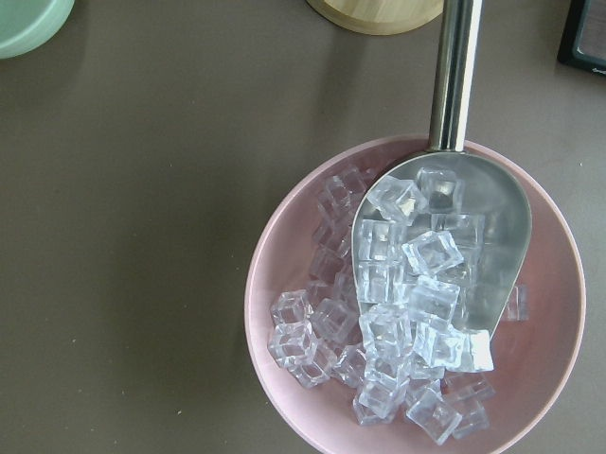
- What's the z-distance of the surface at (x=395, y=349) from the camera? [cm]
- The depth is 26.0 centimetres.
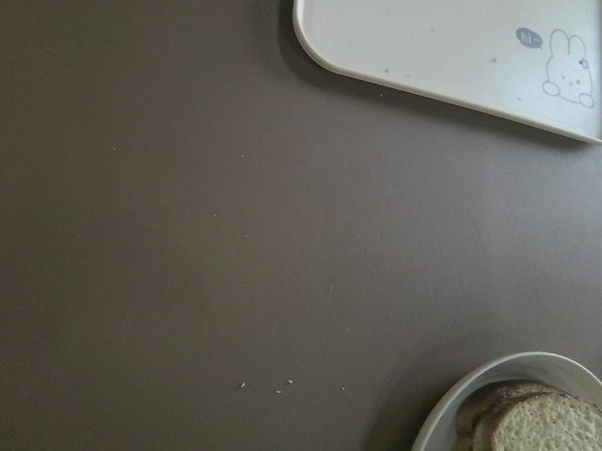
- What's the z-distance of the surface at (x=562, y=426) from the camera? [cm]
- The depth is 27.0 centimetres.
